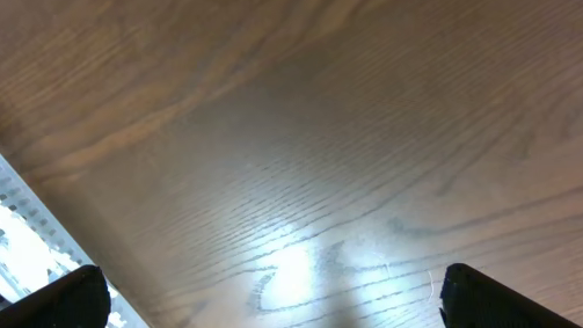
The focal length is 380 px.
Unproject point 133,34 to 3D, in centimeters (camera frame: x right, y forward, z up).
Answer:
(-14.1, 32.4, 11.6)

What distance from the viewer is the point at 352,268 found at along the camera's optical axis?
0.383 meters

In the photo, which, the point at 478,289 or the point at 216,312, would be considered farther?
the point at 216,312

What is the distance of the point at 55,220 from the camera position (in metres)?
0.377

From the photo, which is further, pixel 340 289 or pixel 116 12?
pixel 340 289

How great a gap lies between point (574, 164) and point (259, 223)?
0.944 feet

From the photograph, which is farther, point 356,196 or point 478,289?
point 356,196

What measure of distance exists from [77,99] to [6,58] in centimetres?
7.6

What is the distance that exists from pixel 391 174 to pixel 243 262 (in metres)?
0.171

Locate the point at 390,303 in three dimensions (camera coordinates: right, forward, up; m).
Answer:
(0.100, 0.393, -0.142)

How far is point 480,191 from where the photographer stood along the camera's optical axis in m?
0.355

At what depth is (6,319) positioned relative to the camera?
0.205ft

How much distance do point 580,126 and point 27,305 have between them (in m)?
0.402

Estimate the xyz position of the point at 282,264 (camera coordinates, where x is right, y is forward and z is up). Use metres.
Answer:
(-0.010, 0.386, -0.103)

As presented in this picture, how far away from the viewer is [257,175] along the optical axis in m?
0.358

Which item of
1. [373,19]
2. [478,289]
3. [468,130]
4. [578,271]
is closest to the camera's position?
[478,289]

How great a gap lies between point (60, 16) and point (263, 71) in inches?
7.47

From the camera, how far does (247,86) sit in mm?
334

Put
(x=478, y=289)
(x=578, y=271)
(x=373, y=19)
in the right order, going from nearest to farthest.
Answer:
(x=478, y=289)
(x=373, y=19)
(x=578, y=271)

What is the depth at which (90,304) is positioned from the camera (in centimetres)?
8.6

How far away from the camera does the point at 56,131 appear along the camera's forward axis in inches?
13.89

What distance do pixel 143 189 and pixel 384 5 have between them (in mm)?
279

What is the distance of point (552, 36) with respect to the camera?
31.4cm
